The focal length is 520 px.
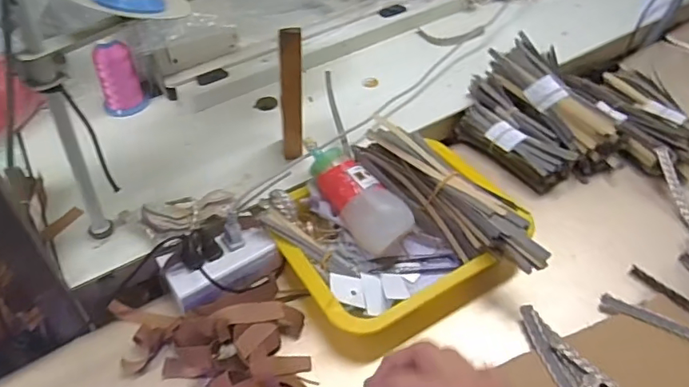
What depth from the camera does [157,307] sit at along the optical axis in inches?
22.00

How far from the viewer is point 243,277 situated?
1.854 ft

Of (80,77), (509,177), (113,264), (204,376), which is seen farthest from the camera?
(80,77)

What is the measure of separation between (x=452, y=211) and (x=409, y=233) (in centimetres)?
6.2

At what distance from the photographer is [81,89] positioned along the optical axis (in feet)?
2.529

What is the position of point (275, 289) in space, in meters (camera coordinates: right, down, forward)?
(-0.076, 0.101, 0.551)

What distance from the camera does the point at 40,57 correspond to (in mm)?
426

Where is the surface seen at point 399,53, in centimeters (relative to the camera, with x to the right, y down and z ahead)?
(8.5, -22.9, 85.8)

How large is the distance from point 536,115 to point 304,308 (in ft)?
1.354

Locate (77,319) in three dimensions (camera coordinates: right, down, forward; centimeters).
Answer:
(-27.7, 13.1, 51.5)

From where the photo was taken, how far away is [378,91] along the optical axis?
777mm

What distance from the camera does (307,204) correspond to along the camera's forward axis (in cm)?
61.2

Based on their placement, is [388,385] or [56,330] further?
[56,330]

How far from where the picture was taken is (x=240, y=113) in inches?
29.15

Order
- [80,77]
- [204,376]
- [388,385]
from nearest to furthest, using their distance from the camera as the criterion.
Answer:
[388,385], [204,376], [80,77]

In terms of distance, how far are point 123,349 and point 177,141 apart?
11.76 inches

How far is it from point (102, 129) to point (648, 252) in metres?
0.697

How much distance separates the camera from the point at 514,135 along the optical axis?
70.7 cm

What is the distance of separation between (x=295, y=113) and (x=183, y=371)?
0.307 m

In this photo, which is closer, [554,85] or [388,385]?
[388,385]

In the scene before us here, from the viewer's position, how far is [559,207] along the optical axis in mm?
676

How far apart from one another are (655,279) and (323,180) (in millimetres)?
362

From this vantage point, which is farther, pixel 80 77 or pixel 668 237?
pixel 80 77
